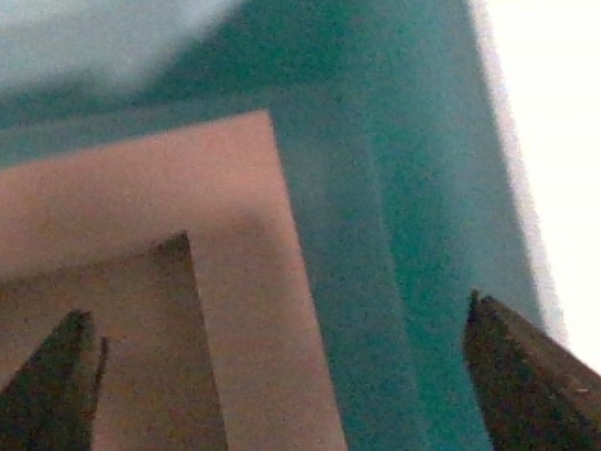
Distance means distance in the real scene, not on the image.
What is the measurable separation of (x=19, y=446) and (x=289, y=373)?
70mm

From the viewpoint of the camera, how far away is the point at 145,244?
141 mm

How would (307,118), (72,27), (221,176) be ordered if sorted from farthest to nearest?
(307,118) > (72,27) > (221,176)

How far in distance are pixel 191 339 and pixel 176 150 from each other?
0.119 ft

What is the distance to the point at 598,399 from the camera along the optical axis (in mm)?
85

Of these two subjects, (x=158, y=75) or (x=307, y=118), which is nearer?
(x=158, y=75)

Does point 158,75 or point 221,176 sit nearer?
point 221,176

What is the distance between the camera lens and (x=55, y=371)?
0.273 ft

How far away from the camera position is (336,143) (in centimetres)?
22.7

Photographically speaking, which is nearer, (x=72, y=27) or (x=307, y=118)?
(x=72, y=27)

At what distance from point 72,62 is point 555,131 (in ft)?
0.47

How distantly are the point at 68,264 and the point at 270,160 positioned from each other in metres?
0.04

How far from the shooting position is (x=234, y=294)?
140mm

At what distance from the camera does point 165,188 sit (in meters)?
0.14

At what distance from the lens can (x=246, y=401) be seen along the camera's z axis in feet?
0.45

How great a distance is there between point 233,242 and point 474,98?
51 millimetres

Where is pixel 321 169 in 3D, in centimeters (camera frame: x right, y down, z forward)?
(0.6, -1.7, 22.6)

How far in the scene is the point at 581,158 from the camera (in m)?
0.23

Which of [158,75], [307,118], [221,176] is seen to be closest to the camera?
[221,176]

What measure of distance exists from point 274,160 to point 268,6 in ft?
0.18

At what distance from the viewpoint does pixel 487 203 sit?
138 millimetres

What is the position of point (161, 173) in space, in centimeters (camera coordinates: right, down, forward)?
(-2.7, -1.0, 14.3)

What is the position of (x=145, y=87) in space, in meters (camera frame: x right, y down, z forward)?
(-0.045, -0.040, 0.211)
